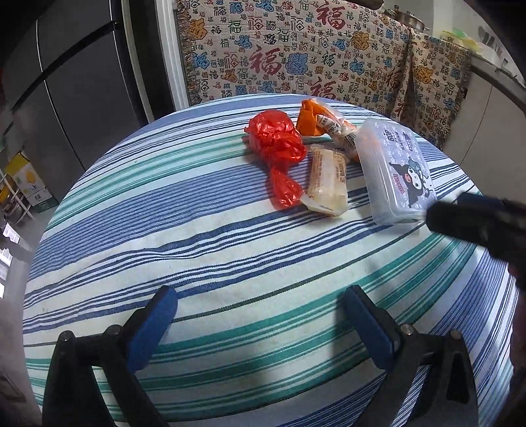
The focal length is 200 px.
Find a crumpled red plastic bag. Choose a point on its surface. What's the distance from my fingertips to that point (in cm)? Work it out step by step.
Where the fingertips would meet: at (259, 279), depth ~ 13.1 cm
Crumpled red plastic bag: at (276, 148), depth ~ 16.4 cm
Forward = object depth - fingertip depth = 16.4 - 13.1 = 3.3 cm
Right of the fingertips ~ 1.5 cm
Down from the fingertips ~ -10.2 cm
Total distance = sqrt(forward**2 + right**2 + down**2) = sqrt(3.3**2 + 1.5**2 + (-10.2)**2) = 10.8 cm
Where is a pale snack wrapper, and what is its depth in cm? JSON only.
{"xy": [327, 181], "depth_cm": 13.8}
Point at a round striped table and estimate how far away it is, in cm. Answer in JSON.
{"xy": [197, 236], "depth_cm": 13.8}
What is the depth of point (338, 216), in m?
0.148
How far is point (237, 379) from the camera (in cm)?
8.3
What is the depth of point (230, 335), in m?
0.098
